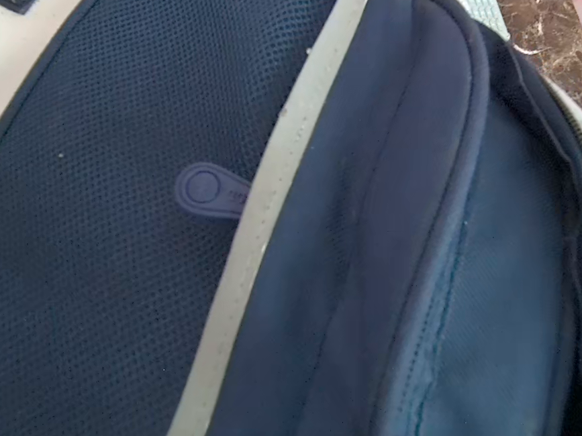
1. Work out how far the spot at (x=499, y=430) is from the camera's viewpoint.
about 97 millimetres
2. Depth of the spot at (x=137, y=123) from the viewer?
about 152 millimetres
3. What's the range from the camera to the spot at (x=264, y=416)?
about 108 millimetres
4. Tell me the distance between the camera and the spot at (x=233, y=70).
about 146 millimetres
